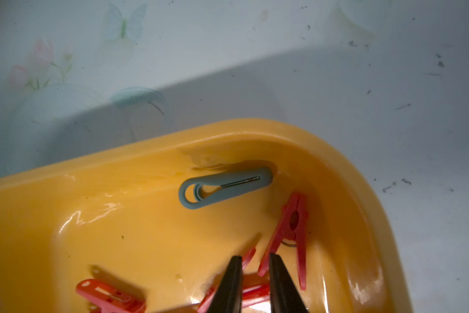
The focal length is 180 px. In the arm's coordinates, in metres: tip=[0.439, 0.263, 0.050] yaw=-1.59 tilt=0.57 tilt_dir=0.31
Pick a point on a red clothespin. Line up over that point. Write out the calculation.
Red clothespin: pixel (256, 293)
Where the gripper would land: (252, 262)
Error right in the image ~ -0.002 m
Error up in the image ~ -0.034 m
Image right, in the arm's axes = (cos(yaw), sin(yaw)) = (cos(-1.59), sin(-1.59)) = (-0.019, -1.000)
Image up, in the arm's axes = (-sin(yaw), cos(yaw)) = (1.000, -0.019)
Move = error right * image right + error up * image up = -0.002 * (-0.019, -1.000) + (-0.034) * (1.000, -0.019) = (-0.034, 0.003) m
Goal = tip + move = (0.439, 0.263) + (-0.034, 0.003) = (0.405, 0.266) m
Length of the move = sqrt((-0.034)**2 + 0.003**2) = 0.034 m
Lined up before the move (within 0.02 m)? 0.034 >= 0.02, so no
